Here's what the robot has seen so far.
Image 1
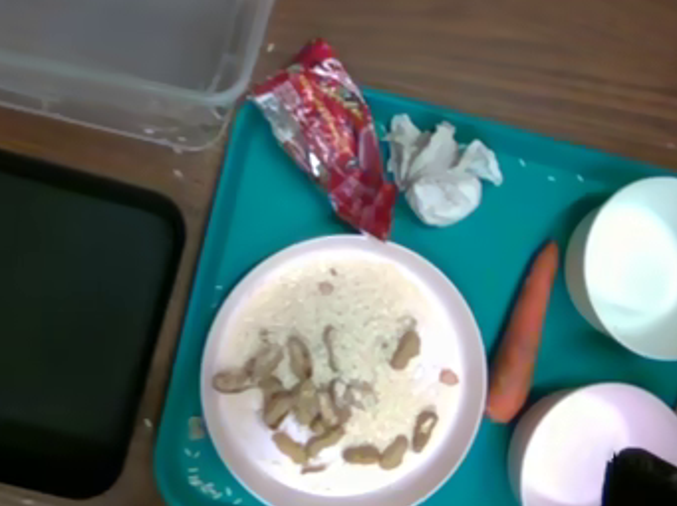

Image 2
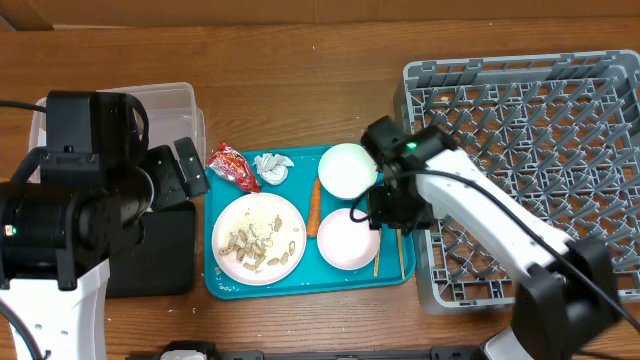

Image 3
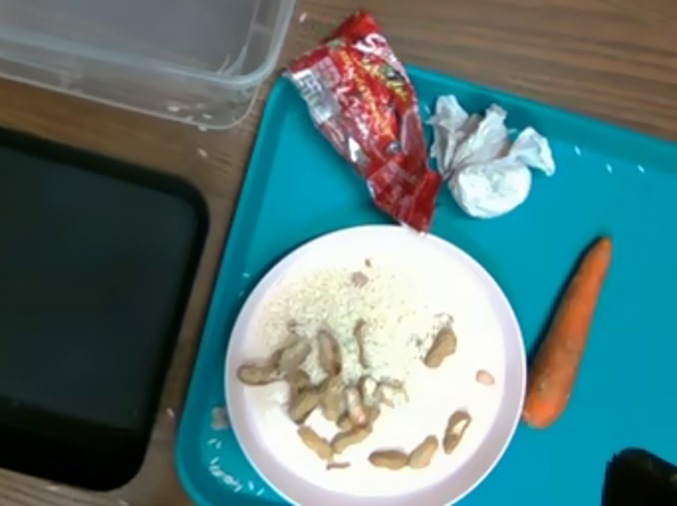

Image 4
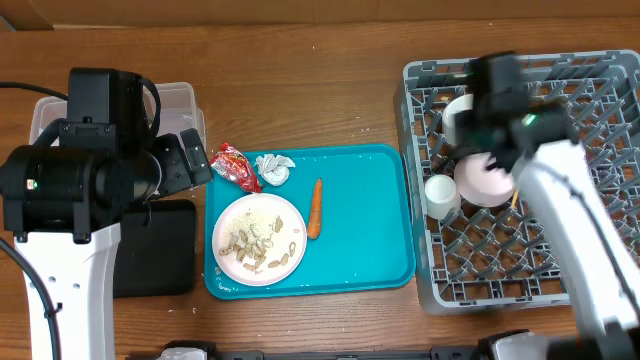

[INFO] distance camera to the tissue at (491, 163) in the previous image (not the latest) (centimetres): 38.8
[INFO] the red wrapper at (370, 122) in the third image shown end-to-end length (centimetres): 12.0
